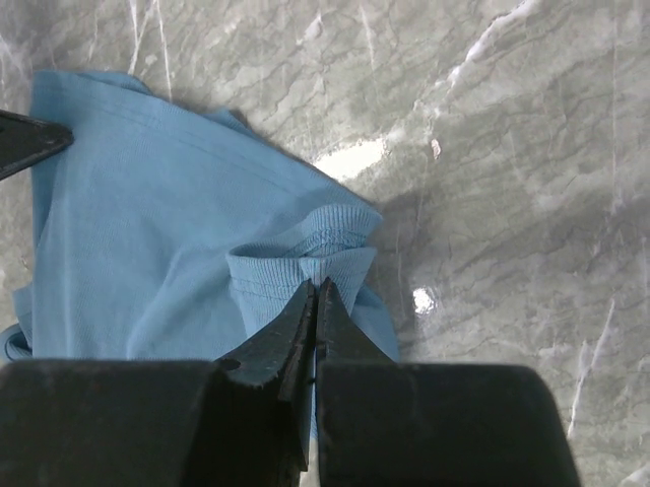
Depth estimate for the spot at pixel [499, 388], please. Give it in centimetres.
3.2 cm

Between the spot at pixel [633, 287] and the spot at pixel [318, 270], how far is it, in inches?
5.2 in

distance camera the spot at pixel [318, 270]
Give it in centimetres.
15.3 cm

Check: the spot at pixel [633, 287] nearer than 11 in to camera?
yes

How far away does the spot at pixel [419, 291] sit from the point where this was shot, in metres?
0.200 m

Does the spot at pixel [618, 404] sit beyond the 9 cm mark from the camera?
yes

